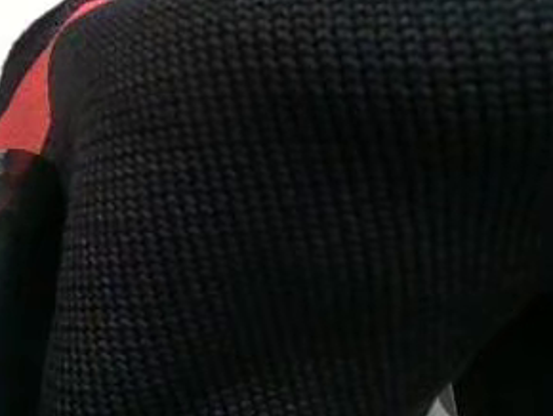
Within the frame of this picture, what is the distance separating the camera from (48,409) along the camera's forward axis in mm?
66

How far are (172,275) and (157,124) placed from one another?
0.012 m

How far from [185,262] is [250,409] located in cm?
1.4

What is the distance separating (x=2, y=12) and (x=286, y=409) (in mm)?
932

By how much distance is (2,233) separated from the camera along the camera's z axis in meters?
0.071

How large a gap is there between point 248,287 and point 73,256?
1.6 cm

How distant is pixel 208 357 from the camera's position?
6.3cm

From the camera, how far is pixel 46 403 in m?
0.067

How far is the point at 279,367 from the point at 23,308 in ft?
0.078

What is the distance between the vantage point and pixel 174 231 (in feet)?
0.200

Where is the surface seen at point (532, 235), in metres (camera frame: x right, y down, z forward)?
(0.019, 0.002, 0.061)

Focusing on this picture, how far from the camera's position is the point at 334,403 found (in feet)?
0.218

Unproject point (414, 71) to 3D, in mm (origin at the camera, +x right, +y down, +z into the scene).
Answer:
(9, -10, 54)

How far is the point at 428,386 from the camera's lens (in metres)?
0.069

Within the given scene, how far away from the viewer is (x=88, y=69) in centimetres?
6.5

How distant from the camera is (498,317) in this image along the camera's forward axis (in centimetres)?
6.6

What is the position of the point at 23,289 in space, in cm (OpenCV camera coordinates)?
(-2.3, 0.8, 6.9)

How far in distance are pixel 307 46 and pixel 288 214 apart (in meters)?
0.013
